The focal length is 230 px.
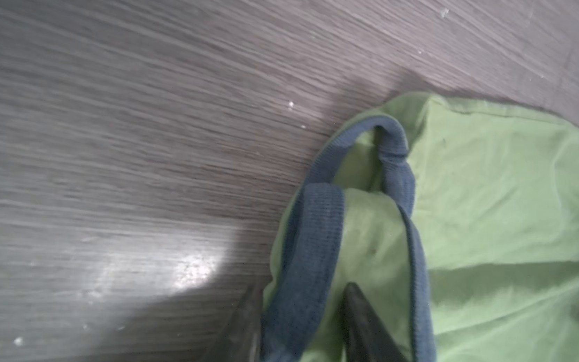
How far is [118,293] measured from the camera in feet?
0.381

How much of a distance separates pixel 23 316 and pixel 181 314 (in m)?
0.062

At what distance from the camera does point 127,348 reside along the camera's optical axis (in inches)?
4.86

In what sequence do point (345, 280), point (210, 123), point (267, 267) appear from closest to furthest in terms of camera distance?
point (345, 280), point (210, 123), point (267, 267)

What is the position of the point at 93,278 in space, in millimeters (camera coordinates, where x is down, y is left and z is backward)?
(41, 89, -111)

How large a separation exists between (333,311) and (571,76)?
0.266m

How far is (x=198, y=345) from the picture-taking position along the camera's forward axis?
5.32 inches

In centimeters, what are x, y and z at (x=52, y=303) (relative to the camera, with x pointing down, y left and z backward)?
(5.0, 10.4, -10.9)

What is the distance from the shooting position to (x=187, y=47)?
101 millimetres

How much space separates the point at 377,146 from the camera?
0.134 m

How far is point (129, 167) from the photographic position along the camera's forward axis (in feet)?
0.346

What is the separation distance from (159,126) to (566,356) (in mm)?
478

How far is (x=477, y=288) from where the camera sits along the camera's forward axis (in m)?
0.179

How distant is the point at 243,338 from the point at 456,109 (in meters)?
0.166

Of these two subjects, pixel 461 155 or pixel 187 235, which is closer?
pixel 187 235

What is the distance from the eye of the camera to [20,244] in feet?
0.329

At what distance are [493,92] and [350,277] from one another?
0.166 metres

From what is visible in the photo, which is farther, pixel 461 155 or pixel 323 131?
pixel 461 155

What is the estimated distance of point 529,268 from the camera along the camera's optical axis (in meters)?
0.209

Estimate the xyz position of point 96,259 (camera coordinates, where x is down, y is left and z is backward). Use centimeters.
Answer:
(3.3, 8.7, -11.0)

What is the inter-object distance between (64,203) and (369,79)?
6.08 inches

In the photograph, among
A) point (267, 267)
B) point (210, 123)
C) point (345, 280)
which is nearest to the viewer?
point (345, 280)
